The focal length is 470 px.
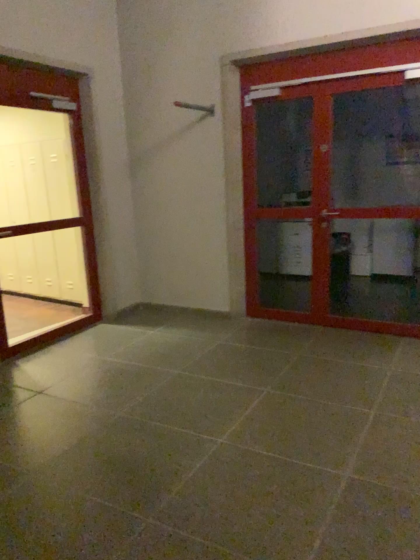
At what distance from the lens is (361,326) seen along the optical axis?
4234mm

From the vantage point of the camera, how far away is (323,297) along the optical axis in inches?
172

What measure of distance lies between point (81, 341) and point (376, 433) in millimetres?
2682

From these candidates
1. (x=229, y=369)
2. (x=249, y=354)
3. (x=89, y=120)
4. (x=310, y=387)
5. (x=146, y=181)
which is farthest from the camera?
(x=146, y=181)

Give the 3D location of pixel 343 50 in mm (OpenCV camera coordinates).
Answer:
(1101, -1832, 3828)

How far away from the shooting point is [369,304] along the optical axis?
4789 millimetres

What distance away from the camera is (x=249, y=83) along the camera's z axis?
4277 mm

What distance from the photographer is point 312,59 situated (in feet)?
13.0

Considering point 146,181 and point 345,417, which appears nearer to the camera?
point 345,417

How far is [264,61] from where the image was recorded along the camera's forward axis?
13.5ft

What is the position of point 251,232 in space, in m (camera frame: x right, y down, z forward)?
(0.43, -0.42, 4.68)

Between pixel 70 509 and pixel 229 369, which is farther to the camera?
pixel 229 369

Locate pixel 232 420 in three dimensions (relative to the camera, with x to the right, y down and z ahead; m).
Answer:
(0.14, 0.87, 2.80)

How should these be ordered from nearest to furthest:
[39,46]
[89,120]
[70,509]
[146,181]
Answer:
[70,509], [39,46], [89,120], [146,181]

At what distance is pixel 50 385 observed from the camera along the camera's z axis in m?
3.38

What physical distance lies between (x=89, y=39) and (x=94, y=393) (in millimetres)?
3451

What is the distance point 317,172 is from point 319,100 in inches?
24.0

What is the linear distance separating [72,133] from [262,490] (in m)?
3.72

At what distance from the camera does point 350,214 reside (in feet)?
13.7

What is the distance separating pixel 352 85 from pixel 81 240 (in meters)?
2.94

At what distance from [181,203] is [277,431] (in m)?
2.79

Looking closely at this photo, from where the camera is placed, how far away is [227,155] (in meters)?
4.46

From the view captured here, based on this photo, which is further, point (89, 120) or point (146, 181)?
point (146, 181)
